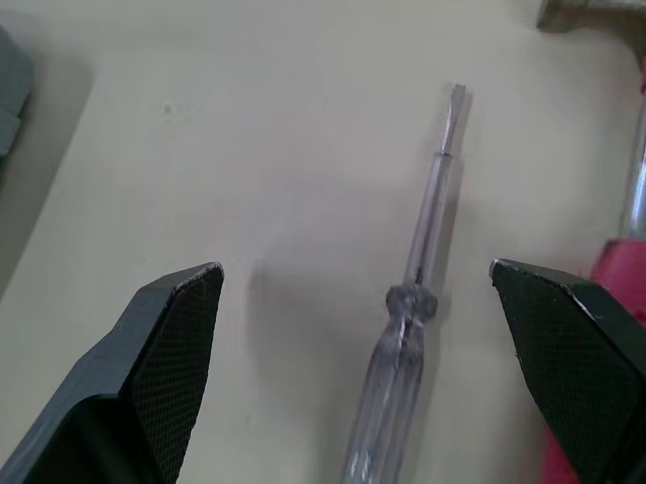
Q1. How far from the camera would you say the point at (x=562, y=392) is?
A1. approx. 72 millimetres

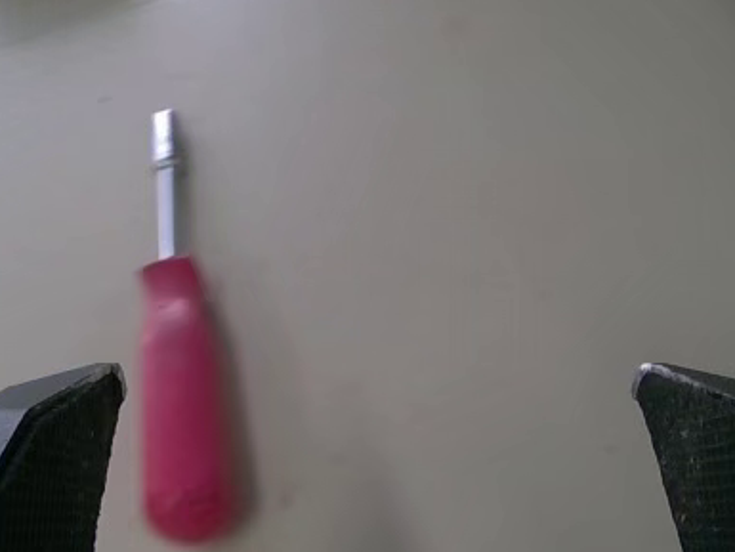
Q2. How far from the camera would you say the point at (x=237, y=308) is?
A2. approx. 222 millimetres

